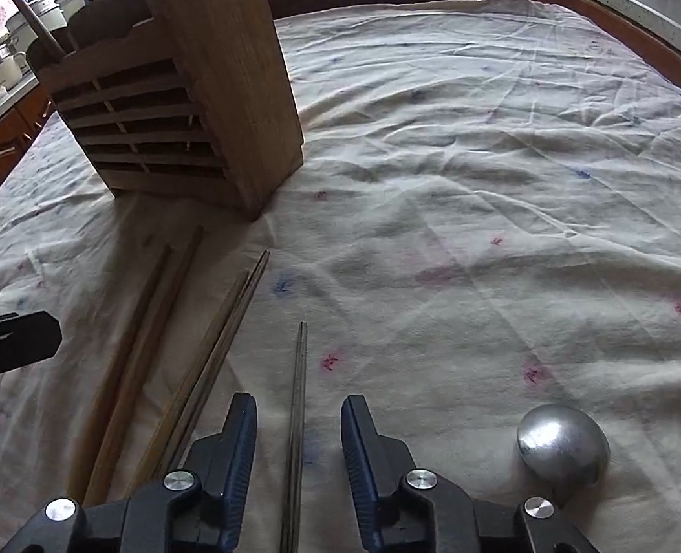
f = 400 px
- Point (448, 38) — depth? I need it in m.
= 0.348
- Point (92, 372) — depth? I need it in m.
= 0.159
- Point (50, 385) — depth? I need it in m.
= 0.158
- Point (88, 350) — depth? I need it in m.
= 0.168
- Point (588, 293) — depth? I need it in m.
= 0.143
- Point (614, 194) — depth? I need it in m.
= 0.175
